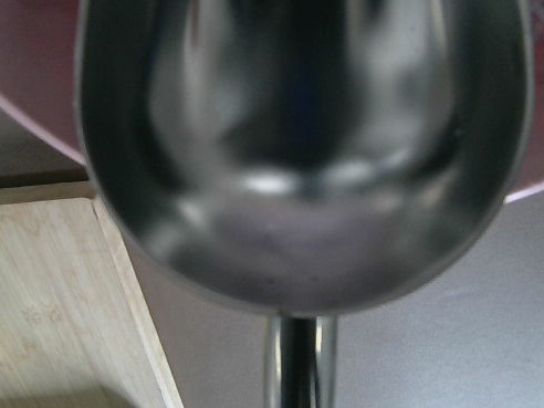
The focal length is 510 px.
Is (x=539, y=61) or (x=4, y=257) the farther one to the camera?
(x=4, y=257)

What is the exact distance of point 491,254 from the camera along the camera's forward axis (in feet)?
0.87

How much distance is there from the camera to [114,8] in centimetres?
11.4

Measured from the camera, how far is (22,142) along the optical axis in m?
0.23

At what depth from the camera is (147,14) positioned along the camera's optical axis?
0.371 feet

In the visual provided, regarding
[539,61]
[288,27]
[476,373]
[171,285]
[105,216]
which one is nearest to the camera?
[288,27]

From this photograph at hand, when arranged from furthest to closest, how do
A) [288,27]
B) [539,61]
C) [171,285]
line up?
[171,285]
[539,61]
[288,27]

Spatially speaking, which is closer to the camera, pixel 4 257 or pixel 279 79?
pixel 279 79

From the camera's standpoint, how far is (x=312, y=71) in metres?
0.11

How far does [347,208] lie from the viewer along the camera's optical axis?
4.60 inches

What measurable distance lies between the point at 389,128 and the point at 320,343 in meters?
0.05

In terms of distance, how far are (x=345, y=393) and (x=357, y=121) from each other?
26.0cm

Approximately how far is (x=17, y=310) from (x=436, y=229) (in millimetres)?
235

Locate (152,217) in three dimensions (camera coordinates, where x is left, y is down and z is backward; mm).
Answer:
(28, 3, -117)

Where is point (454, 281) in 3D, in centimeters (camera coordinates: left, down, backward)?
(-9.7, 4.1, -27.7)

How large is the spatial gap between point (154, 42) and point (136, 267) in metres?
0.18

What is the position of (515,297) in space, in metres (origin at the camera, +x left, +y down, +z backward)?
(-0.132, 0.051, -0.283)

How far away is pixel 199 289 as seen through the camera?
0.12m

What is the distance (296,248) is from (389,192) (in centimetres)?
2.5

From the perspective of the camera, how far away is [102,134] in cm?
11.7

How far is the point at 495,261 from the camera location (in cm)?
26.9

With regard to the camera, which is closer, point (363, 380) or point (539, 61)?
point (539, 61)
